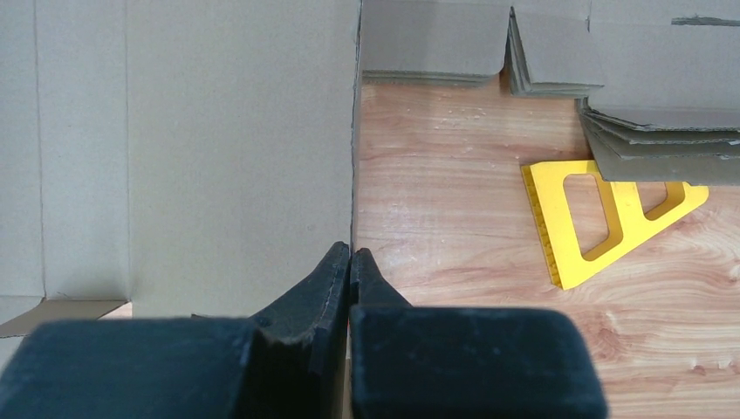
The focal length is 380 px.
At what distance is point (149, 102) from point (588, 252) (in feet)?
1.108

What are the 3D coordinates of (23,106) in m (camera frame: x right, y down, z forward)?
(-0.234, -0.069, 0.253)

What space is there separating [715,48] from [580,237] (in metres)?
0.163

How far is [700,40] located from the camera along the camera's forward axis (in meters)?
0.266

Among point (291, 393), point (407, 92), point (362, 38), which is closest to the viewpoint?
point (291, 393)

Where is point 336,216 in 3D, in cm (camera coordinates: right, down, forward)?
(-2.1, 0.7, 26.0)

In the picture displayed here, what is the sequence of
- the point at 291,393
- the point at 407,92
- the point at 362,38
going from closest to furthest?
the point at 291,393, the point at 362,38, the point at 407,92

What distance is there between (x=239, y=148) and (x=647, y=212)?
30.6 centimetres

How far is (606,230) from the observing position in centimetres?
28.5

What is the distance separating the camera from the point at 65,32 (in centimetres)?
25.0

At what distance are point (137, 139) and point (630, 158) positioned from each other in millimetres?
326

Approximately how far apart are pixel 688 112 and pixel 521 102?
4.47 inches

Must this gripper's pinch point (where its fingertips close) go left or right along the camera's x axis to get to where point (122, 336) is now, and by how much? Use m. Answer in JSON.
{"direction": "left", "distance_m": 0.016}

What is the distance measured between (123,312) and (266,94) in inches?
7.17

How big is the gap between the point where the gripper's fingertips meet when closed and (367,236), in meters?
0.128

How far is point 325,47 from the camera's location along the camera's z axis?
0.832 ft

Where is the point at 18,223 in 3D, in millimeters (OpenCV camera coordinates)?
(-242, 12, 258)

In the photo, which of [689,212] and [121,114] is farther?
[689,212]

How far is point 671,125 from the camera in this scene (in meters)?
0.226

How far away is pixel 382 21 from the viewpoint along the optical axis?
0.814 feet

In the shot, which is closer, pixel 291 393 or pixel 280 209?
pixel 291 393

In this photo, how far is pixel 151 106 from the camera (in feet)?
0.838

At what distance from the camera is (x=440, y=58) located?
241 millimetres

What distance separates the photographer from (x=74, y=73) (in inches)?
9.94

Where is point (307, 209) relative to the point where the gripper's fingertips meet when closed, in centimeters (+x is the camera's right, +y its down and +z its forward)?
(-3.5, -1.6, 11.1)

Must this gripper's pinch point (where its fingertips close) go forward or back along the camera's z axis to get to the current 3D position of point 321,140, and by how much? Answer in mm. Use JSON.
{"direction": "forward", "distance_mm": 108}

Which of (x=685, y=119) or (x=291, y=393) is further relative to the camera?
(x=685, y=119)
